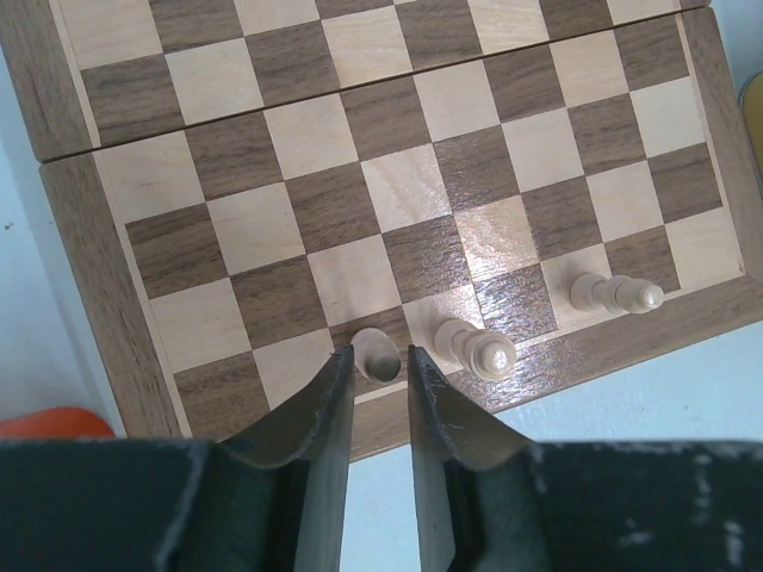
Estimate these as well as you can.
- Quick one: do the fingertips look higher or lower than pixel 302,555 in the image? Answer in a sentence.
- In the image, the fingertips appear higher than pixel 302,555.
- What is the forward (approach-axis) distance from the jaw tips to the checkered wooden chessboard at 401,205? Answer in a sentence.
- Counting only the direction the gripper points, the checkered wooden chessboard at 401,205 is ahead of the jaw tips by 6.3 centimeters.
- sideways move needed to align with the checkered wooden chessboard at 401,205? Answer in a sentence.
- The horizontal offset in the image from the tool tip to the checkered wooden chessboard at 401,205 is 0.8 centimeters to the right.
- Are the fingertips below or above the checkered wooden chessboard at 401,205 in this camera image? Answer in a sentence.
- In the camera image, the fingertips are below the checkered wooden chessboard at 401,205.
